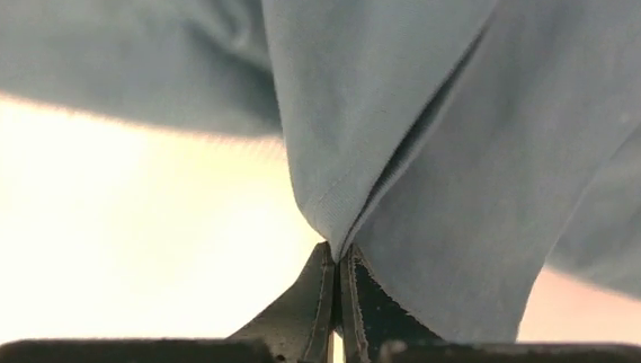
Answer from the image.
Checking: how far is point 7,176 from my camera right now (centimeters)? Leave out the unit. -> 20.5
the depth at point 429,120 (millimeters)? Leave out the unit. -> 168
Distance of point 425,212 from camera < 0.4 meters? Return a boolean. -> true
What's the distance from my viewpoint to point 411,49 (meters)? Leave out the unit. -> 0.162
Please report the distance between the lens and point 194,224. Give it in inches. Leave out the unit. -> 8.4
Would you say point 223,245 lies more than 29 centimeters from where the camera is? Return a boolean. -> false
